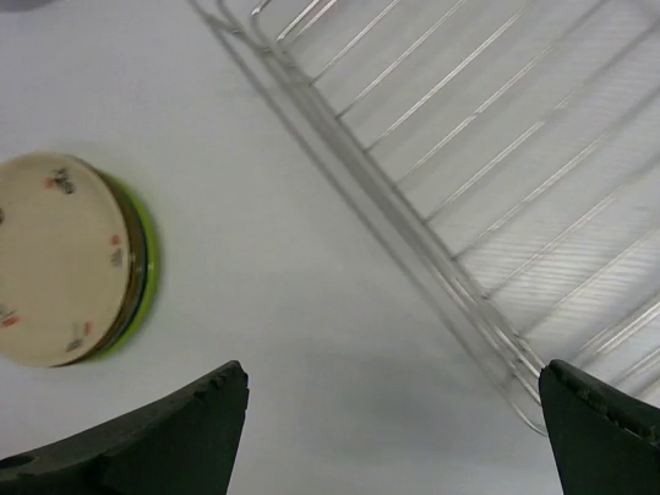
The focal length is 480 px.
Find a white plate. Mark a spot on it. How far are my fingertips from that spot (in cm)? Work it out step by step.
Where the fingertips would meet: at (391, 370), depth ≈ 14.9 cm
White plate: at (64, 233), depth ≈ 34.8 cm
Ahead = object depth - fingertip depth = 34.8 - 14.9 = 19.9 cm
Right of the fingertips ≈ -24.1 cm
Down from the fingertips ≈ -6.8 cm
Distance = √(ahead² + right² + down²) = √(19.9² + (-24.1)² + (-6.8)²) = 32.0 cm
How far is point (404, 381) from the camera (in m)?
0.318
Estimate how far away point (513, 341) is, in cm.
30.4
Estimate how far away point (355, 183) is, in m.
0.325
